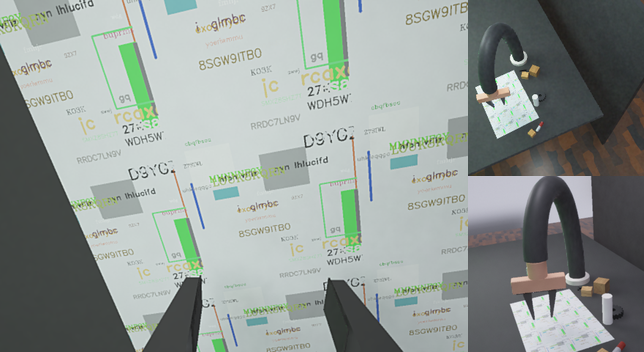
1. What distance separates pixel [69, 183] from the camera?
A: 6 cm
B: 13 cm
B: 13 cm
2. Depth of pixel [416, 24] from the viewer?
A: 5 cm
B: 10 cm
B: 10 cm
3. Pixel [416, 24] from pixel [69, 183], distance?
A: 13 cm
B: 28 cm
A: 13 cm
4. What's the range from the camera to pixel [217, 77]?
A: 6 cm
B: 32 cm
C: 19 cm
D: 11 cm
D: 11 cm
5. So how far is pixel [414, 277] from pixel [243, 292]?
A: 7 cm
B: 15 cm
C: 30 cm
A: 7 cm
